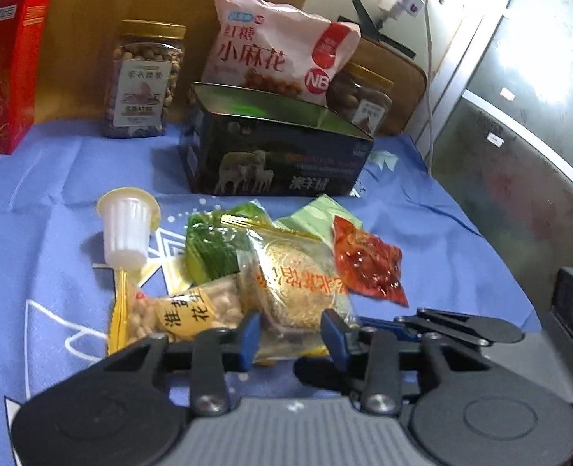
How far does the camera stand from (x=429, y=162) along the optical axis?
0.64 meters

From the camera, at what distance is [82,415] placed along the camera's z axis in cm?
4.4

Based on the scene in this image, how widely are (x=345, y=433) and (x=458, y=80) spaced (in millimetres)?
778

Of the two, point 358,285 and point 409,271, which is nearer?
point 358,285

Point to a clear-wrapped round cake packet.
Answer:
(300, 289)

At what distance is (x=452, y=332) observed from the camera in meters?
0.16

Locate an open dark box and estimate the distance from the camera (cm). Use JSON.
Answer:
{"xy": [276, 157], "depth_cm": 28.0}

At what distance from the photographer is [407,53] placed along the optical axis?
52.4 cm

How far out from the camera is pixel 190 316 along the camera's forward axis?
0.14 meters

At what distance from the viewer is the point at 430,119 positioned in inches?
24.49

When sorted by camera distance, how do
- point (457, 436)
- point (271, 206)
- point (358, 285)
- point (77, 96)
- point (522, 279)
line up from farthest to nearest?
point (522, 279) > point (77, 96) > point (271, 206) > point (358, 285) > point (457, 436)

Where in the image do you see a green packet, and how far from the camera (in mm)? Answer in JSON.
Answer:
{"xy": [214, 246], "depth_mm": 197}

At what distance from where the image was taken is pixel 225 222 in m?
0.21

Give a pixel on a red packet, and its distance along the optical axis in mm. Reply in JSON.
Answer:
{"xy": [366, 266], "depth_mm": 249}

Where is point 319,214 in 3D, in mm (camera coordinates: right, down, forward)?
(31, -18, 273)

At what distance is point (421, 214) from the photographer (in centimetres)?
40.9

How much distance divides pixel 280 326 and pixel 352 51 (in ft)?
1.52

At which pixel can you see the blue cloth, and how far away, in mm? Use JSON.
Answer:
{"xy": [55, 215], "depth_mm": 176}

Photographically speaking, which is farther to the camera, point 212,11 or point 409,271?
point 212,11

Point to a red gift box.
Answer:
[4,71]

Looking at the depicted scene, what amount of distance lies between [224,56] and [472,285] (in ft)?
1.51

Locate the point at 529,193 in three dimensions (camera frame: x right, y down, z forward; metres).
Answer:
(0.518, -0.093, 0.453)

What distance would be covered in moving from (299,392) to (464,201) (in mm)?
637
